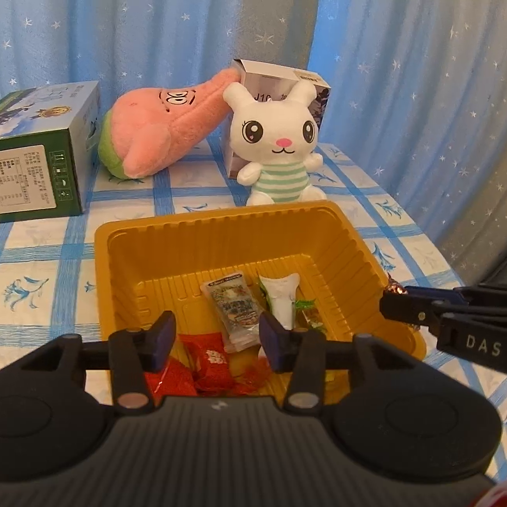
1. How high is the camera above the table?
24.9 cm
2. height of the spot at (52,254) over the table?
0.0 cm
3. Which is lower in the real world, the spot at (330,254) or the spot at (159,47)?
the spot at (330,254)
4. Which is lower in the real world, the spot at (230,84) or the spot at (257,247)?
the spot at (257,247)
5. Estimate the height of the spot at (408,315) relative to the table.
12.5 cm
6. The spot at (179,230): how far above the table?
5.9 cm
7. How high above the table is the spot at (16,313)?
0.0 cm
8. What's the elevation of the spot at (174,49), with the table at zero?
16.5 cm
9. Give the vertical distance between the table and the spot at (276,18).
27.0 cm
